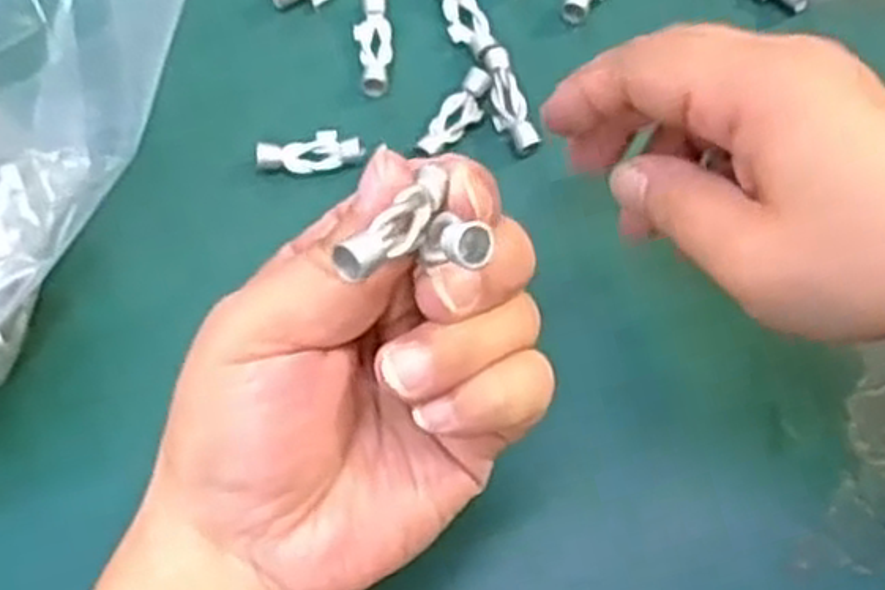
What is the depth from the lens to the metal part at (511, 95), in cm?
36.0
